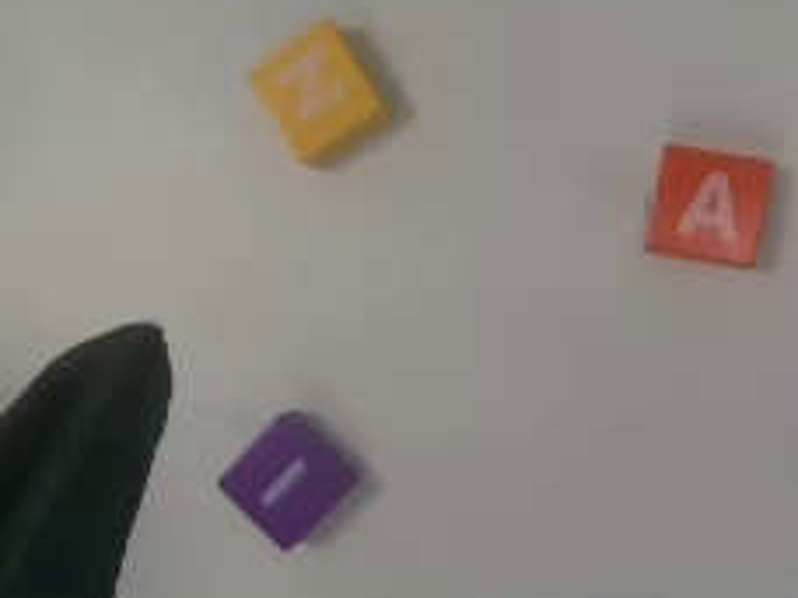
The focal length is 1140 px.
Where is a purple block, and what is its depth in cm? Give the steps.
Location: (288, 480)
Endpoints: (252, 516), (326, 442)
Span in pixels = sqrt((326 - 252)**2 + (516 - 442)**2) = 105 px
Real span ~ 3.1 cm
Distance = focal length * real span / span in pixels = 1140 * 3.1 / 105 = 33.7 cm
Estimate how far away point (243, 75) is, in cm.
33.7
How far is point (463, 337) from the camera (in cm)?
33.7
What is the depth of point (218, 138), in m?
0.340
